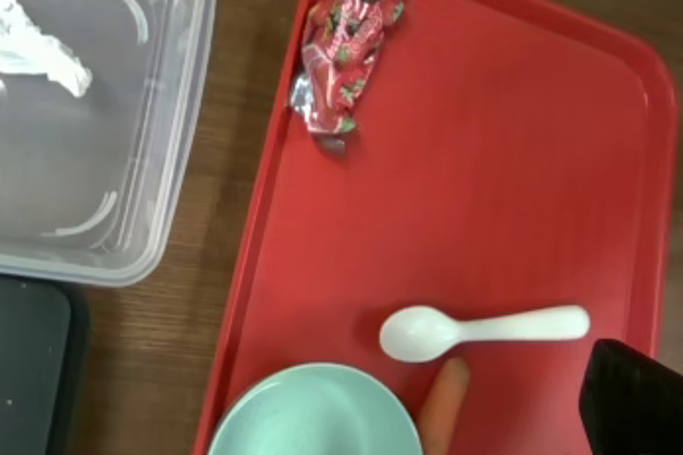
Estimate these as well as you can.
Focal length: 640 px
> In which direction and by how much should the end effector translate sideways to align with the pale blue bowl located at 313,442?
It's 2.0 centimeters to the right.
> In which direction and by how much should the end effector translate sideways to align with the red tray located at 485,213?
It's 13.8 centimeters to the right.
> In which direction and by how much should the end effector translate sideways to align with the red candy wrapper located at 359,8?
It's 5.1 centimeters to the right.
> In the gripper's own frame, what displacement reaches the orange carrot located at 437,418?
Move 9.4 centimeters to the right, 23.4 centimeters down and 19.4 centimeters forward.
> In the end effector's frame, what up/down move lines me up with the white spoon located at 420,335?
The TCP, moving up or down in gripper coordinates to center on the white spoon located at 420,335, needs to go 19.9 centimeters down.
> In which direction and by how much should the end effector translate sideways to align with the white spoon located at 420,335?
It's 8.6 centimeters to the right.
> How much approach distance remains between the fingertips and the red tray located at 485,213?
Around 29.3 centimeters to go.
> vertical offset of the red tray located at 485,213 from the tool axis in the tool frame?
The TCP, moving up or down in gripper coordinates to center on the red tray located at 485,213, needs to go 15.6 centimeters down.
